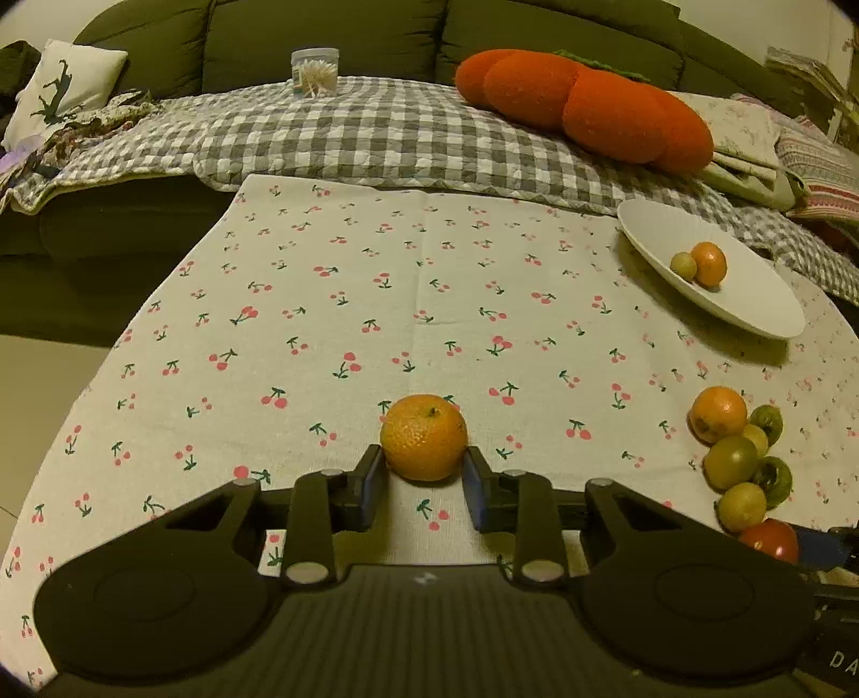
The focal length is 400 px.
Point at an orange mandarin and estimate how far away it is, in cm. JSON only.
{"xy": [423, 436], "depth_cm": 14.3}
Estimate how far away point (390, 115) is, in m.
0.367
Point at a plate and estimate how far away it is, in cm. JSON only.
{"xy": [763, 290], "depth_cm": 28.8}
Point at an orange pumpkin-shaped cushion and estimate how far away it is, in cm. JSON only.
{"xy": [585, 108], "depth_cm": 33.0}
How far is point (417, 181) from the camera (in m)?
0.358
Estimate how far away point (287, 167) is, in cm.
35.1
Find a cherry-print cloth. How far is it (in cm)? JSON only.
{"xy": [349, 301], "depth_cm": 24.1}
